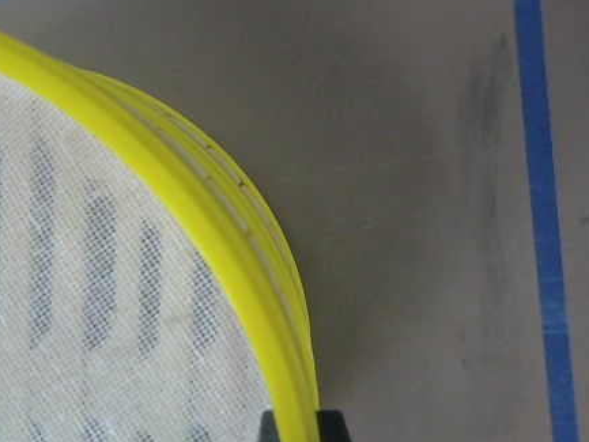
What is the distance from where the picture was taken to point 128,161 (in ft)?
0.394

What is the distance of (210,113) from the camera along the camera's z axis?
0.243 meters

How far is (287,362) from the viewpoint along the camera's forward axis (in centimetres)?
12.5

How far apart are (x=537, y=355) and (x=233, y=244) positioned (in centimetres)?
17.6

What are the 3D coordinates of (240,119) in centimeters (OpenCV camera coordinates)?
(-2.1, -4.0, 24.4)

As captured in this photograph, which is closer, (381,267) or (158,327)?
(158,327)

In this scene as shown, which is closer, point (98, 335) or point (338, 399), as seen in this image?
point (98, 335)

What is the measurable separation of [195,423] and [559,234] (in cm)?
16.4

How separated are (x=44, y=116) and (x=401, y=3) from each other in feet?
0.488

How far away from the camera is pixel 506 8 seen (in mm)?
242

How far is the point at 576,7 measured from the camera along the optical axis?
24.3cm

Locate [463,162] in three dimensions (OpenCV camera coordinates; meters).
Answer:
(0.065, -0.023, 0.247)

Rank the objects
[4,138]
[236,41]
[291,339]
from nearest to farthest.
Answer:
[291,339] → [4,138] → [236,41]

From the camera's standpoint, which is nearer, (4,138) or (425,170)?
(4,138)

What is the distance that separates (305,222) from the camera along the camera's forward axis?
0.814 feet

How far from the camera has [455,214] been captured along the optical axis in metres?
0.249

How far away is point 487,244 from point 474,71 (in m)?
0.067

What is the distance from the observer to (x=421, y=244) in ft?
0.819

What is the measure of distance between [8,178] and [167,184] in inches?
2.29

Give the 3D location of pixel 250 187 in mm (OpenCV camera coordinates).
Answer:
(-16, -13, 235)

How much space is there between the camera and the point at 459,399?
25.6cm

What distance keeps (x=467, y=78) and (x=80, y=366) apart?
0.174m

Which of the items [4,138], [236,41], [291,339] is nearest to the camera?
[291,339]
